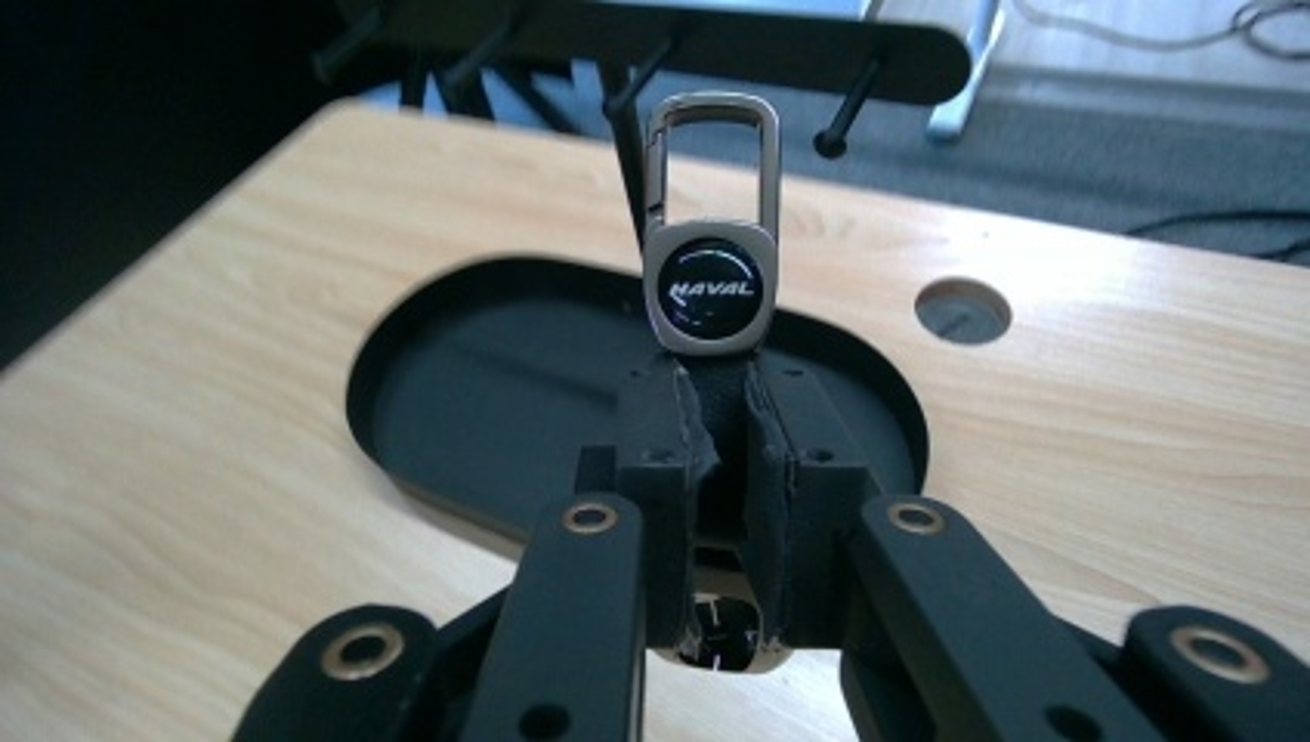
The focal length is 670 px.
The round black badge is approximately 16 millimeters in width.
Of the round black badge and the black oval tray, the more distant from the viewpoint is the black oval tray.
